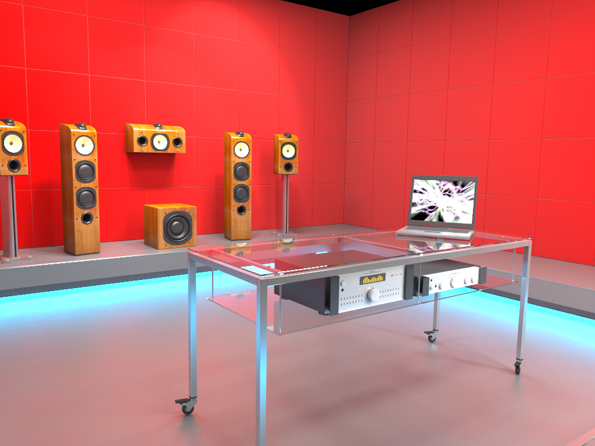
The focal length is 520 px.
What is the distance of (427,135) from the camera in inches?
209

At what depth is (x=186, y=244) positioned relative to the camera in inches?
180

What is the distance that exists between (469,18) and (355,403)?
3986 millimetres

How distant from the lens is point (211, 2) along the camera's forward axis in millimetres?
5119

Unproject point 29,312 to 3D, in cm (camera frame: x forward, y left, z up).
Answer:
(345, 179, -60)

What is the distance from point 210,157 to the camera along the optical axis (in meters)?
5.30

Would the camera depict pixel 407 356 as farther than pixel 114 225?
No

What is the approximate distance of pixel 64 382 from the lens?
7.85 ft

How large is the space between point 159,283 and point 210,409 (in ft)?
7.52

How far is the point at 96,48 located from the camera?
4536 millimetres

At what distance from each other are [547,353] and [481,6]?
330 centimetres

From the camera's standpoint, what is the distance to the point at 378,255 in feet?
6.41

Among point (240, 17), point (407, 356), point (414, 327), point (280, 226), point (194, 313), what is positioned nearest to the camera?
point (194, 313)

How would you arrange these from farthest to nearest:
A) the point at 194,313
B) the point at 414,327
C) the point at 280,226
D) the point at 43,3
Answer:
the point at 280,226
the point at 43,3
the point at 414,327
the point at 194,313

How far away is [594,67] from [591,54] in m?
0.11

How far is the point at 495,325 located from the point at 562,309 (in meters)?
0.70

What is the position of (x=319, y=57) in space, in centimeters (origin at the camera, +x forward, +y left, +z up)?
(596, -25, 191)

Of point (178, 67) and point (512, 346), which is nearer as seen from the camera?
point (512, 346)

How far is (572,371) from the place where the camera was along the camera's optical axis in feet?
8.60

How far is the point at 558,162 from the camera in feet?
13.9

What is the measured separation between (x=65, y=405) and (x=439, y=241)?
5.80ft

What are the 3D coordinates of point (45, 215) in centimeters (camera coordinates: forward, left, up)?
(444, 218, 7)

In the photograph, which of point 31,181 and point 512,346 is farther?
point 31,181
